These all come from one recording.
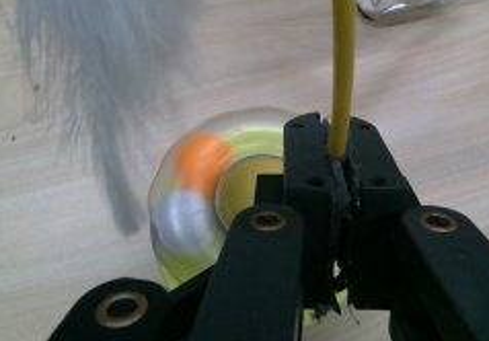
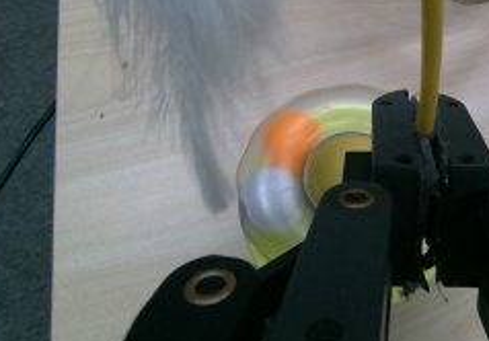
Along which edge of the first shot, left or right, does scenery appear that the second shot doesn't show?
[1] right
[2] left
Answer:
1
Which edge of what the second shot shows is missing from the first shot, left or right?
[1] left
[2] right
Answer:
1
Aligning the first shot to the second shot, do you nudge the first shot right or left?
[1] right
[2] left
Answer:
1
